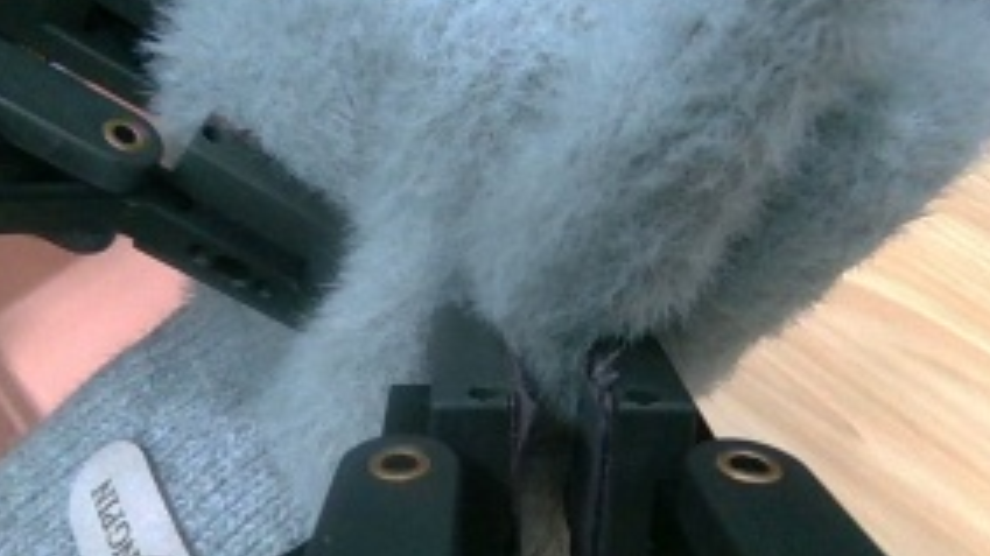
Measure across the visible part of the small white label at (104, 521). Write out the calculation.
Actual size ≈ 1.6 cm
Endpoints: (74, 535), (161, 497)
Size in the image = √((161 − 74)² + (535 − 497)²) = 95 px
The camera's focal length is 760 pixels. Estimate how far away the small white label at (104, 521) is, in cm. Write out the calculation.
Distance from the camera = focal length × actual size / size in the image = 760 × 1.6 / 95 = 12.8 cm
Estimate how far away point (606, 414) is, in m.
0.080
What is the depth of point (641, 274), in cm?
8.6
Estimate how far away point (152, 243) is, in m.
0.114
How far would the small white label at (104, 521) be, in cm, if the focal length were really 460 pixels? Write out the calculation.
Distance from the camera = focal length × actual size / size in the image = 460 × 1.6 / 95 = 7.7 cm
